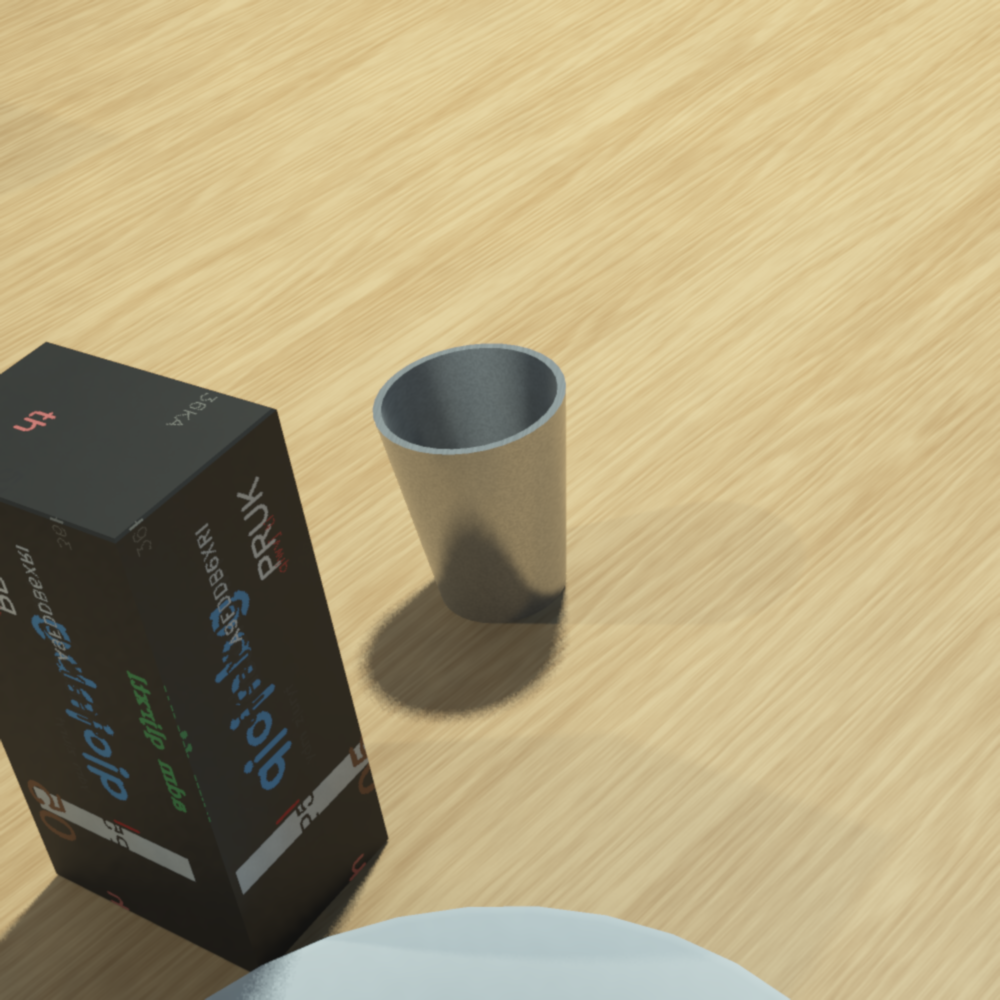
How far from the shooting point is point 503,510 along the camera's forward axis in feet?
2.170

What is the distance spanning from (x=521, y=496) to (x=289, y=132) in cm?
47.1

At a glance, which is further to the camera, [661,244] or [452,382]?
[661,244]

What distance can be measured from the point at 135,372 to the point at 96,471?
0.048 m

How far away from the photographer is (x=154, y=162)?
1060 mm

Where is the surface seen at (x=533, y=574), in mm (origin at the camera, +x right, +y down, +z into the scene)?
(12, 27, 688)

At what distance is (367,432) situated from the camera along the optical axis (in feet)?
2.666

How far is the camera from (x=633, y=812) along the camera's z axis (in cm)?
61.4

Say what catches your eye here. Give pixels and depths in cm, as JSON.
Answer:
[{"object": "cup", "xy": [489, 490], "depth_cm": 65.4}]

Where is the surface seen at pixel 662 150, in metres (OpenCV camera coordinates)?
(0.084, -0.181, 0.982)

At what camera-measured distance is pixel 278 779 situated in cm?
56.2

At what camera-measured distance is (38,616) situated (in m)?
0.528

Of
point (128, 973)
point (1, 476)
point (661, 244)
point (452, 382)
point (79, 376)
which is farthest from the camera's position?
point (661, 244)

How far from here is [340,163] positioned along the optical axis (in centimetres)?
102.4

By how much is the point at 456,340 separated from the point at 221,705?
1.182 ft

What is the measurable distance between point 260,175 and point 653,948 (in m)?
0.596

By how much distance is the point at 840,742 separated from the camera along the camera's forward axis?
24.63 inches

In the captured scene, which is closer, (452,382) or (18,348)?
(452,382)
